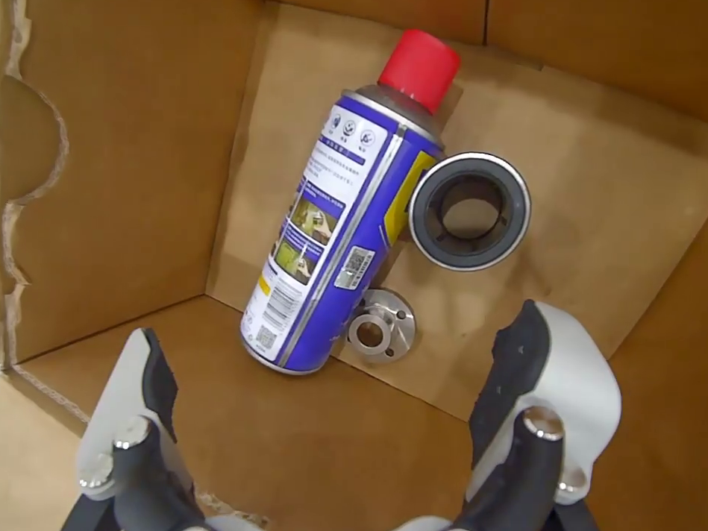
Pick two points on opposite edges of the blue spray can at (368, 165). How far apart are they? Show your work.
Physical span ≈ 19.2 cm
Opposite edges: (260, 362), (438, 39)
Span in pixels = √((438 - 260)² + (362 - 39)²) = 369 px
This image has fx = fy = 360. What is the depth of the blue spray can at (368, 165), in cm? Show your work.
Distance = focal length · physical span / span in pixels = 360 · 19.2 / 369 = 18.7 cm
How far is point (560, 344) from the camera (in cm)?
8.2
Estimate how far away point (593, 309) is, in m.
0.208
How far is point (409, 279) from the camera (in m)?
0.242
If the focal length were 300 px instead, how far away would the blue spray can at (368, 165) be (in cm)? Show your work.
Distance = focal length · physical span / span in pixels = 300 · 19.2 / 369 = 15.6 cm
